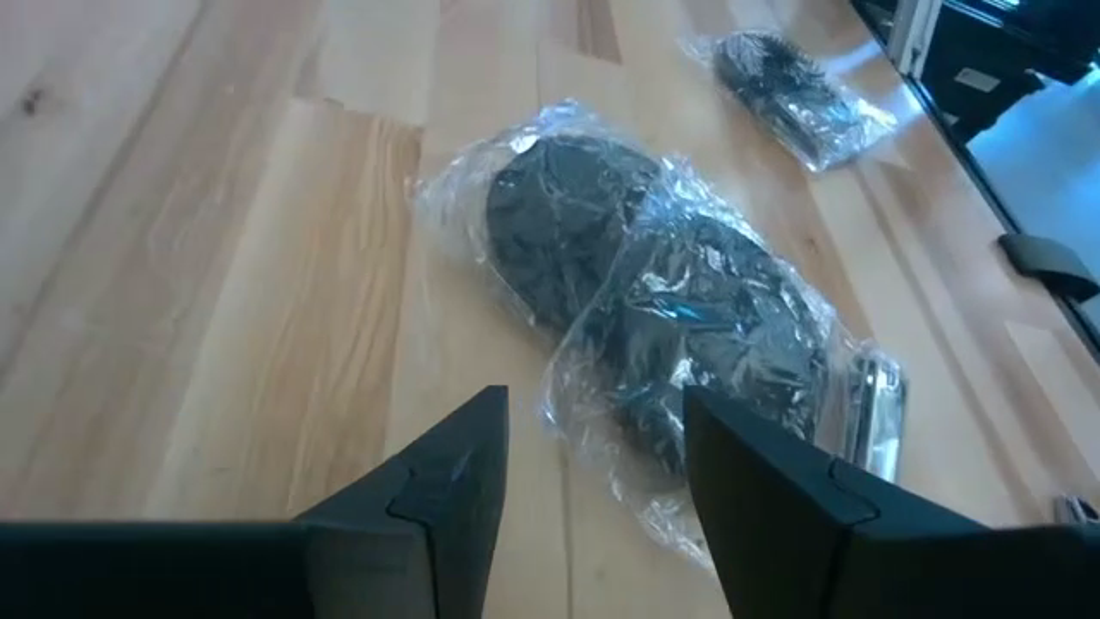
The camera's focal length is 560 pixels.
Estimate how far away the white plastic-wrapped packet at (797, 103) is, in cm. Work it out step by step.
Real size: about 10.6 cm
Opposite edges: (708, 38), (862, 150)
Size in pixels = sqrt((862 - 708)^2 + (150 - 38)^2) = 190 px
Depth = focal length * real size / size in pixels = 560 * 10.6 / 190 = 31.2 cm
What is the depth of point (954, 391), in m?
0.213
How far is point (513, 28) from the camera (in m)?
0.250
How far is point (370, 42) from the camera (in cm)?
21.1
